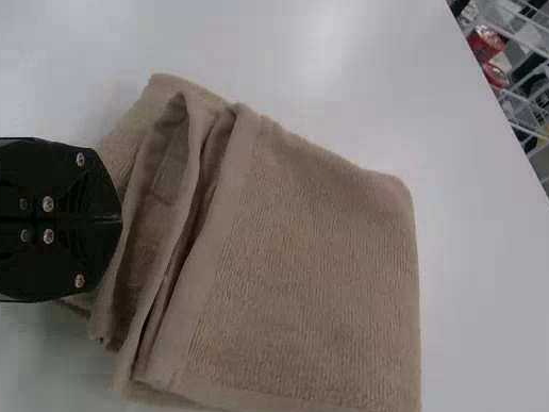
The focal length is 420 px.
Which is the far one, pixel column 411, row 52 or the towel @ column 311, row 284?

Pixel column 411, row 52

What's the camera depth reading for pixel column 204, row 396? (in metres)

0.185 m

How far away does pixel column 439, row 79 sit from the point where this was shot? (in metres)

0.560 m

